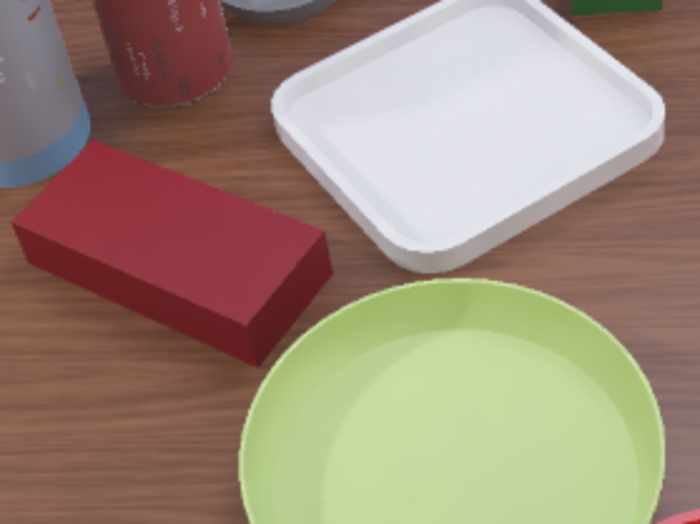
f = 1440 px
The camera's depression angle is 48 deg.
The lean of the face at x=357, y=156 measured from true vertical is 90 deg.
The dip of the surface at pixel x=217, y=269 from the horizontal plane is 0 deg.
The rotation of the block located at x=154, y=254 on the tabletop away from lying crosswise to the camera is 33 deg.
